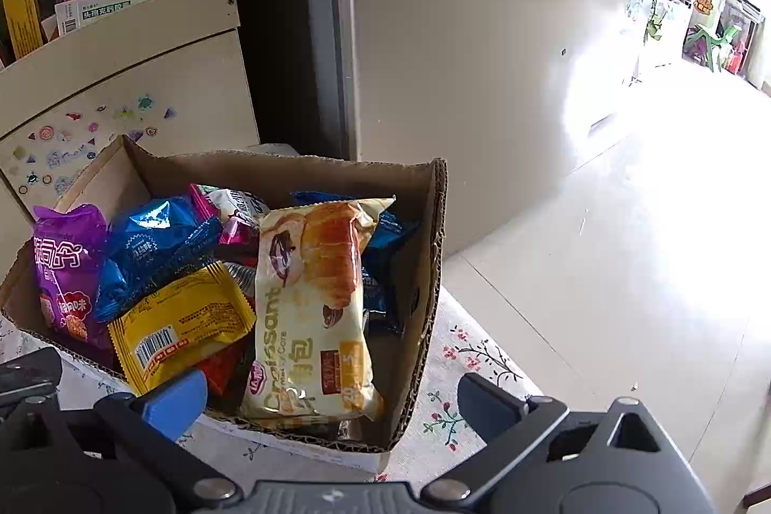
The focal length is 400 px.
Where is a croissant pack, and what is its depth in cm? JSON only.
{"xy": [310, 373], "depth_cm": 17.5}
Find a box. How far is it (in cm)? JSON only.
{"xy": [123, 176], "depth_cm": 33.0}
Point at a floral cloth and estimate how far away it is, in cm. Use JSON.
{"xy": [438, 440], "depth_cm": 22.5}
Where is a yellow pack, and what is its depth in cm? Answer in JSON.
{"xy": [179, 325], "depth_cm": 20.5}
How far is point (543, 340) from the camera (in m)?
0.570
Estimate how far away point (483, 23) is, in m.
0.328
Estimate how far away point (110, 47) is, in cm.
26.4
